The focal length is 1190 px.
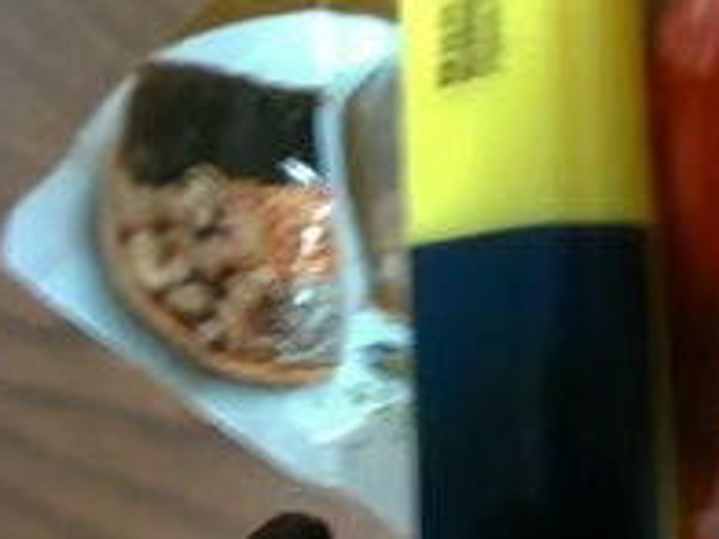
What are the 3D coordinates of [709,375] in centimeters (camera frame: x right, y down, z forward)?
(3.1, 1.0, 10.2)

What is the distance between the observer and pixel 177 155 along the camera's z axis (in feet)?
0.485

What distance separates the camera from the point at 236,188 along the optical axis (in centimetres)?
15.0

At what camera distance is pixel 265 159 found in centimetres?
14.9

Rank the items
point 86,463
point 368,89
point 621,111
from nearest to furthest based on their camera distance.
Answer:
point 621,111 → point 368,89 → point 86,463

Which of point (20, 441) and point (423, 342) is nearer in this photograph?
point (423, 342)

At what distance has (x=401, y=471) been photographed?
0.144m

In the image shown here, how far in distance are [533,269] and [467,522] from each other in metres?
0.023

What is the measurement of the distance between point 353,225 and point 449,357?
0.125ft

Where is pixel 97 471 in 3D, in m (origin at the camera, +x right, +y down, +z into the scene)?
(-0.043, 0.034, 0.225)

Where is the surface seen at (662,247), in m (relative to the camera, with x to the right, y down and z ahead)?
(0.026, -0.002, 0.103)

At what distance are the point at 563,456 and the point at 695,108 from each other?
1.25 inches

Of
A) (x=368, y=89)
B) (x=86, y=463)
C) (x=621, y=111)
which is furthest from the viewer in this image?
(x=86, y=463)

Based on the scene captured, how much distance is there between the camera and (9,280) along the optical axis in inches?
8.85

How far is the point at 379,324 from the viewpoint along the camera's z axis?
0.140 metres

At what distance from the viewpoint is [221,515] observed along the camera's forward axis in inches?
8.27

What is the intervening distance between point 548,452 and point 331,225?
53 millimetres

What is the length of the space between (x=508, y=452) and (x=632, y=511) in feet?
0.038

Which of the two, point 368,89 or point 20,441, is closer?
point 368,89

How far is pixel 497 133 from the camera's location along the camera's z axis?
102 mm

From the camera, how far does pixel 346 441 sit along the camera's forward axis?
0.150 meters

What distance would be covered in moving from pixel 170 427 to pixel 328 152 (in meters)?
0.084
